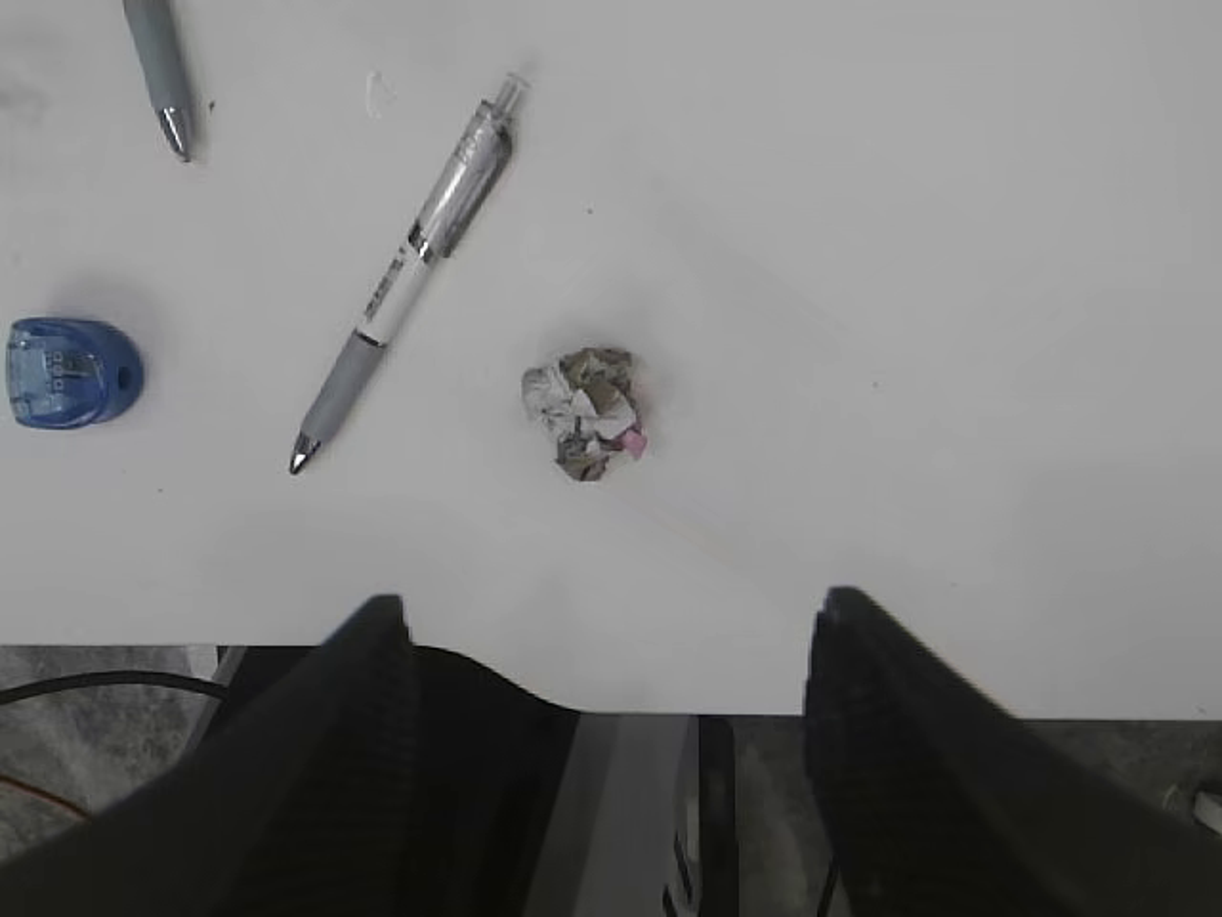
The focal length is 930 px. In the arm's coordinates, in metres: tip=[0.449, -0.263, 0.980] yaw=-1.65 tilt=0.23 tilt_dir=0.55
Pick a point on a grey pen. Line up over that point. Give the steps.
Grey pen: at (485, 144)
Spot straight below the gripper: (676, 362)
Offset right in the picture ≈ -0.060 m
Offset up in the picture ≈ 0.068 m
Picture right, in the arm's axes = (cos(yaw), sin(yaw)) = (cos(-1.65), sin(-1.65)) = (-0.079, -0.997)
Picture up, in the arm's axes = (-sin(yaw), cos(yaw)) = (0.997, -0.079)
Move = offset right × picture right + offset up × picture up = -0.060 × (-0.079, -0.997) + 0.068 × (0.997, -0.079) = (0.073, 0.054) m
Goal = tip + move = (0.449, -0.263) + (0.073, 0.054) = (0.522, -0.209) m
Distance to move = √(0.073² + 0.054²) = 0.091 m
Lined up before the move (within 0.02 m)? 0.091 ≥ 0.02, so no
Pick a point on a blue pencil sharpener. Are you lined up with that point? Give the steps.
Blue pencil sharpener: at (73, 367)
Spot straight below the gripper: (676, 362)
Offset right in the picture ≈ -0.197 m
Offset up in the picture ≈ -0.004 m
Picture right, in the arm's axes = (cos(yaw), sin(yaw)) = (cos(-1.65), sin(-1.65)) = (-0.079, -0.997)
Picture up, in the arm's axes = (-sin(yaw), cos(yaw)) = (0.997, -0.079)
Move = offset right × picture right + offset up × picture up = -0.197 × (-0.079, -0.997) + (-0.004) × (0.997, -0.079) = (0.012, 0.197) m
Goal = tip + move = (0.449, -0.263) + (0.012, 0.197) = (0.461, -0.066) m
Distance to move = √(0.012² + 0.197²) = 0.197 m
Lined up (within 0.02 m)? 0.197 ≥ 0.02, so no
